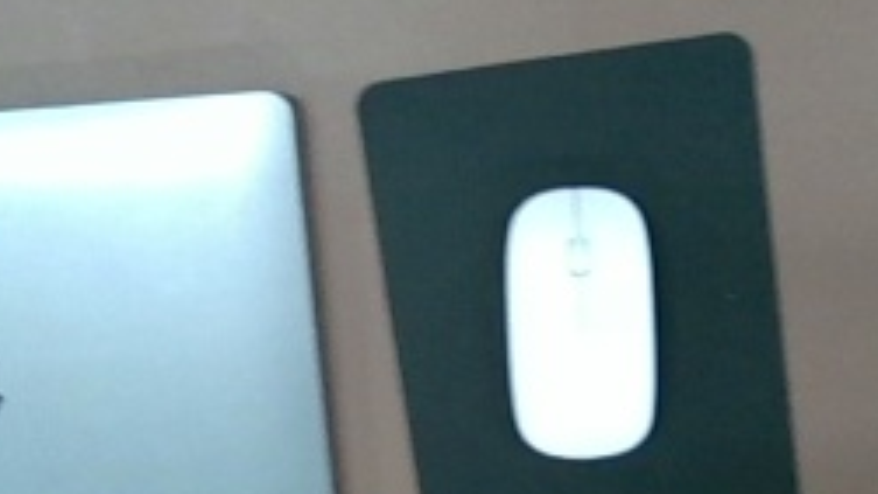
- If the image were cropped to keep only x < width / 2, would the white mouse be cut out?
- yes
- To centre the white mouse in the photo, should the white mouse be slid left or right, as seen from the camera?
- left
